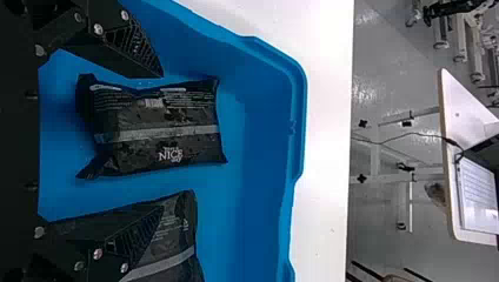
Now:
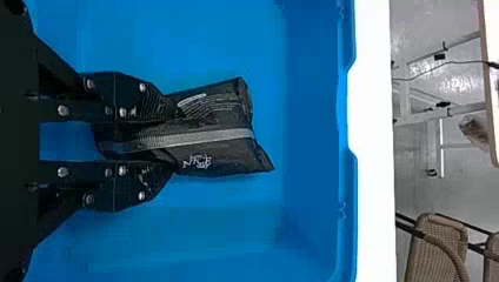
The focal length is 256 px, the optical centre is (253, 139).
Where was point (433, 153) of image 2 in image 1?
[403, 207]
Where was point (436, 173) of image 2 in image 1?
[405, 227]
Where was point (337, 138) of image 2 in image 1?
[277, 250]
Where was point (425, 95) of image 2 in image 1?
[395, 152]
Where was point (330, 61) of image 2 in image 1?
[279, 171]
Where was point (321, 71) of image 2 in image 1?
[271, 177]
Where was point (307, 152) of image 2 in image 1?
[251, 255]
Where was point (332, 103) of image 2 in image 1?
[277, 214]
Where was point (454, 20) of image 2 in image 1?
[425, 83]
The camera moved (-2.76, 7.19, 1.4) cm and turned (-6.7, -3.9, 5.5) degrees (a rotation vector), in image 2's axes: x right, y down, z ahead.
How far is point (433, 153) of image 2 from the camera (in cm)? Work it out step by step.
Match in image 1: (403, 207)
Lens distortion: small
With the camera's turn undone = (403, 207) rotated by (6.7, 3.9, -5.5) degrees = (429, 162)
Disparity in y = 162 - 153 = 9 px, too small to triangulate
Depth ≈ 195.1 cm
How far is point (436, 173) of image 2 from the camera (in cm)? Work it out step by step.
Match in image 1: (405, 227)
Lens distortion: small
With the camera's turn undone = (405, 227) rotated by (6.7, 3.9, -5.5) degrees = (431, 182)
Disparity in y = 182 - 173 = 9 px, too small to triangulate
Depth ≈ 185.0 cm
